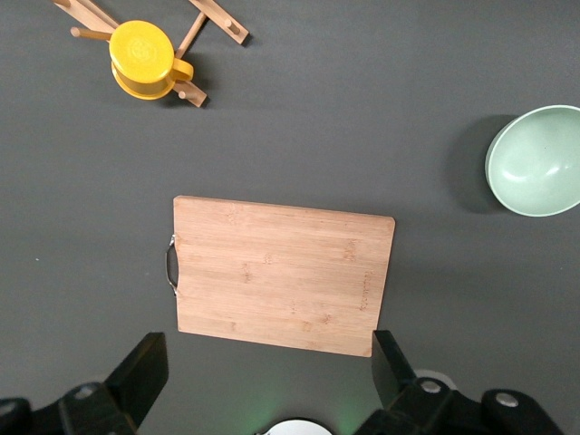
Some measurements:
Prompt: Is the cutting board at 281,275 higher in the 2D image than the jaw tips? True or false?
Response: True

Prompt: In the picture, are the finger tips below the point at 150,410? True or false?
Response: False

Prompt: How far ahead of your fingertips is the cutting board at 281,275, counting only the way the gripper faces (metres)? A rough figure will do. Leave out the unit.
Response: 0.38

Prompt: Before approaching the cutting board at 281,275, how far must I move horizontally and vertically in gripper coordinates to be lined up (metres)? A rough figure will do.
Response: 0.01 to the left; 0.06 down

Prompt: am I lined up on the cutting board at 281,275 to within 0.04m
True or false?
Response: False

